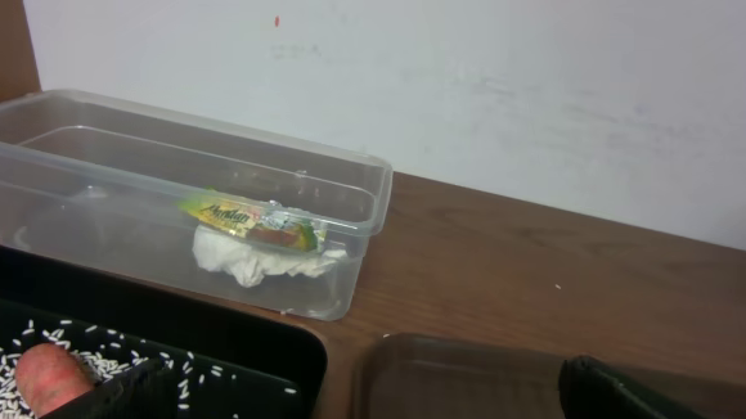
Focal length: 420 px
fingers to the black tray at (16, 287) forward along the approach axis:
0.16 meters.
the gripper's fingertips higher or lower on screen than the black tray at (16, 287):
Lower.
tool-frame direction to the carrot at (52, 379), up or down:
Down.
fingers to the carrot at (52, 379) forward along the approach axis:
0.09 meters.
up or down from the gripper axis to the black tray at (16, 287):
Down.
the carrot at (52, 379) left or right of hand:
Left.
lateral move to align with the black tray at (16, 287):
0.24 meters left.
